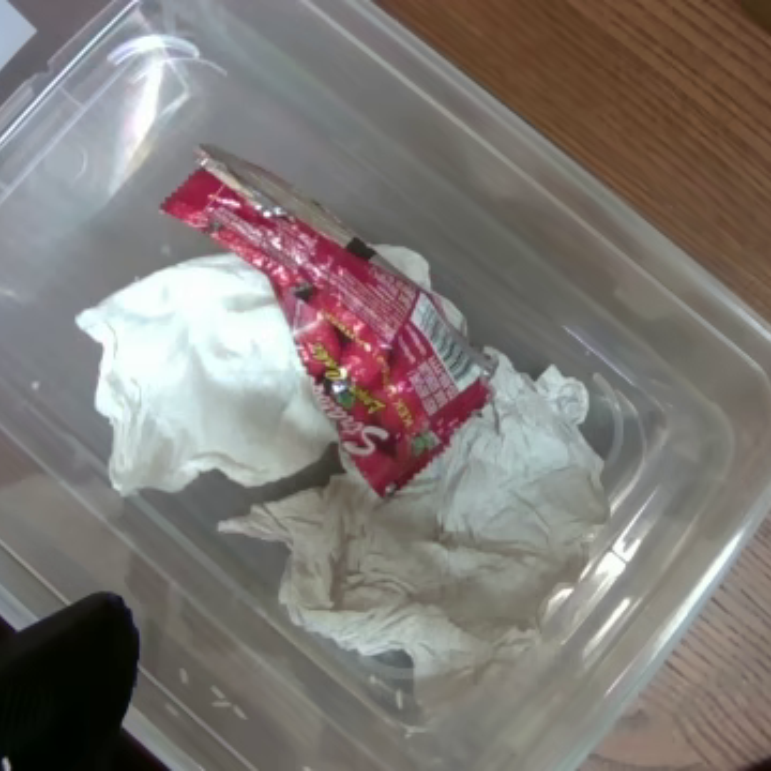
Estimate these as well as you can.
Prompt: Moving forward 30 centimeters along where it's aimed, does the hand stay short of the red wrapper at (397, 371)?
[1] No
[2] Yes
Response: 1

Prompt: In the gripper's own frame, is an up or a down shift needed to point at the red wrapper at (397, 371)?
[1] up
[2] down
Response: 2

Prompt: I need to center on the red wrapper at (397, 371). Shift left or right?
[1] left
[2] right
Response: 1

